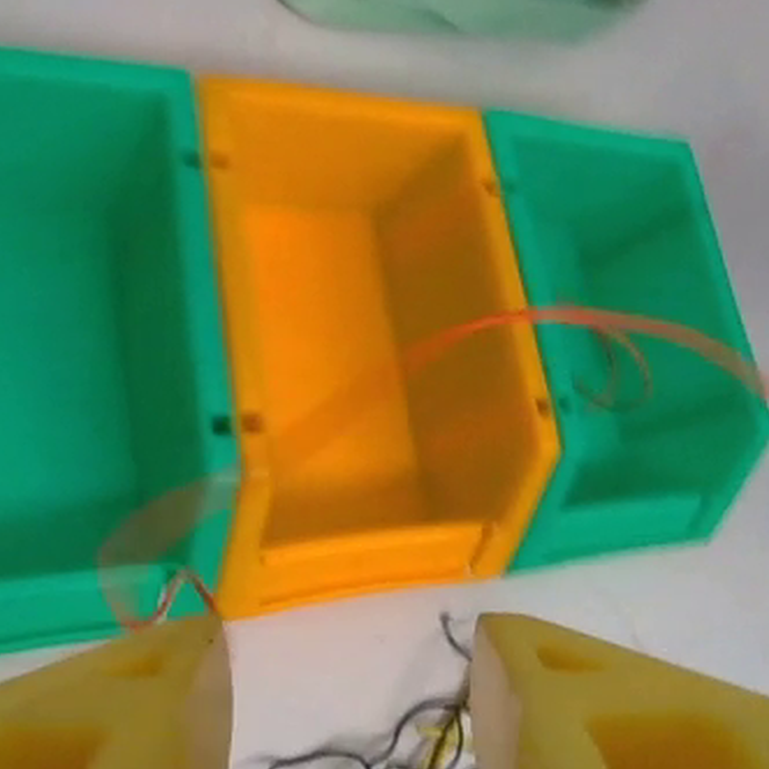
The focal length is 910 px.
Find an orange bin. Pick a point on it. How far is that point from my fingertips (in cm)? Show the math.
Where the fingertips would meet: at (350, 661), depth: about 9.4 cm
Orange bin: at (392, 469), depth: about 38.0 cm
Ahead = object depth - fingertip depth = 38.0 - 9.4 = 28.6 cm
Right of the fingertips: about 2.2 cm
Down from the fingertips: about 2.6 cm
Straight-line distance = sqrt(ahead^2 + right^2 + down^2) = sqrt(28.6^2 + 2.2^2 + 2.6^2) = 28.8 cm
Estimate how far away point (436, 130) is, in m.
0.355
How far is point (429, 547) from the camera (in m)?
0.329
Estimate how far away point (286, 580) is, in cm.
30.3
